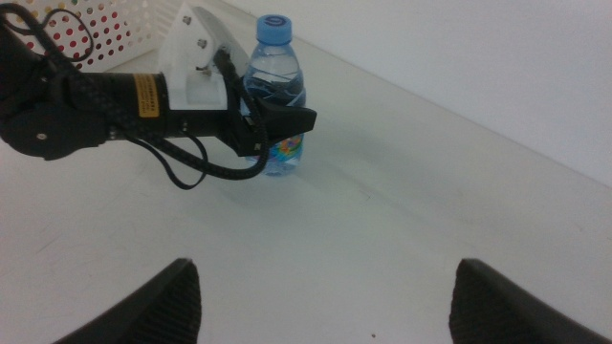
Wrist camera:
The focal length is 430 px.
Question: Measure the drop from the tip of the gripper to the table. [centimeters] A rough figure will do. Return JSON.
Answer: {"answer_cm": 25}

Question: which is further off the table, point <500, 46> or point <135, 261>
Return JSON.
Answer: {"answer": "point <500, 46>"}

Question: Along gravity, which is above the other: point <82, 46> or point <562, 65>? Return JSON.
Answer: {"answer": "point <562, 65>"}

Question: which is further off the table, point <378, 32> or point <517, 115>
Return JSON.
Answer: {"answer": "point <378, 32>"}

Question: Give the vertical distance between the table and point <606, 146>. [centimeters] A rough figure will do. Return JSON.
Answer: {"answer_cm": 6}

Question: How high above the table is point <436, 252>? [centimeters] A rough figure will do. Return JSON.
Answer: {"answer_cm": 0}

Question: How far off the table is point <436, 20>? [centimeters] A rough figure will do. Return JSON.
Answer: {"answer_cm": 13}

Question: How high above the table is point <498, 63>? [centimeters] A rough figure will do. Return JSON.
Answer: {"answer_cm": 10}

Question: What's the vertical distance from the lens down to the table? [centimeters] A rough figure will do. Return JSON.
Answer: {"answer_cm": 36}

